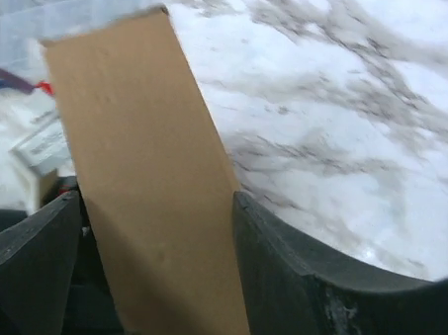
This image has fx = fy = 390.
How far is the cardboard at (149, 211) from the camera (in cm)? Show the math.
Physical size ≈ 5.9 cm
Endpoints: (94, 228), (237, 186)
Apparent size = √((237 − 94)² + (228 − 186)²) = 149 px
Depth = focal length × physical size ÷ apparent size = 390 × 5.9 ÷ 149 = 15.4 cm
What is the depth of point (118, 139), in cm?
15.7
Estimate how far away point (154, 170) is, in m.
0.153
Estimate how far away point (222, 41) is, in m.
0.362
